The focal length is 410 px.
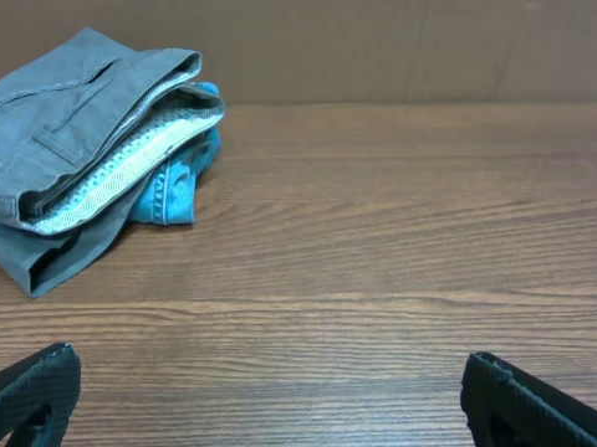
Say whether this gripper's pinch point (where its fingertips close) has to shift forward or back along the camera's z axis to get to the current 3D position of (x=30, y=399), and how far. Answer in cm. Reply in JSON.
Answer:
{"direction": "back", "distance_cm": 2.1}

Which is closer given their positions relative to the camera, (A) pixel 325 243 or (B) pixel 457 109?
(A) pixel 325 243

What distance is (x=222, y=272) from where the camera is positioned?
1.088 ft

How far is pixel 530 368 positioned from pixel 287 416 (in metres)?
0.168

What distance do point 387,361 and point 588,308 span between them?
0.174 meters

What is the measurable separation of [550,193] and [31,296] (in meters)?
0.510

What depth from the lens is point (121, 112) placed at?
1.078ft

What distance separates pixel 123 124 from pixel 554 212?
1.384 feet

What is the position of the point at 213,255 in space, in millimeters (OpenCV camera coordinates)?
(-75, 28, 347)

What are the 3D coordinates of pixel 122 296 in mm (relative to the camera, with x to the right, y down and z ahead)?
(-138, 57, 307)

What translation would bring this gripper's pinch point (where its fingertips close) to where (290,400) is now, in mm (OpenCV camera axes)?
(1, 77, 156)

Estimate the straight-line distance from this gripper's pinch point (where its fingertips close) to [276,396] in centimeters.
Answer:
17.5

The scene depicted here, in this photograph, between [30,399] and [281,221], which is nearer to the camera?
[30,399]

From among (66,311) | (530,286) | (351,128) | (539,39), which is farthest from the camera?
(539,39)

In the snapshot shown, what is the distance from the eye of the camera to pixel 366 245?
14.49 inches

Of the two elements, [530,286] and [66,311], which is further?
[530,286]

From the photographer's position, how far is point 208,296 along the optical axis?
0.312 meters

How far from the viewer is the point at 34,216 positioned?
28.7 cm

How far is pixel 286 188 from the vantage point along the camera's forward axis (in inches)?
17.09

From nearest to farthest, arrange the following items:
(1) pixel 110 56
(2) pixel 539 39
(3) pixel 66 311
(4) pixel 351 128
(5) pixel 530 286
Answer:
(3) pixel 66 311 < (5) pixel 530 286 < (1) pixel 110 56 < (4) pixel 351 128 < (2) pixel 539 39

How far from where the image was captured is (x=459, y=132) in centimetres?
55.8

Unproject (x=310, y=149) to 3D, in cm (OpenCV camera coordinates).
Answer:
(1.3, -9.2, 50.3)

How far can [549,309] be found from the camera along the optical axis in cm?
32.1

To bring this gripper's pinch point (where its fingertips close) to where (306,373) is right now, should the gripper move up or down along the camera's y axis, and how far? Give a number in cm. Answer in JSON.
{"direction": "down", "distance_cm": 6.5}

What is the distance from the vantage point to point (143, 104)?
335 mm

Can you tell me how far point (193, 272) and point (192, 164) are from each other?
0.406 ft

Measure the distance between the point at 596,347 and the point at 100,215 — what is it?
1.284ft
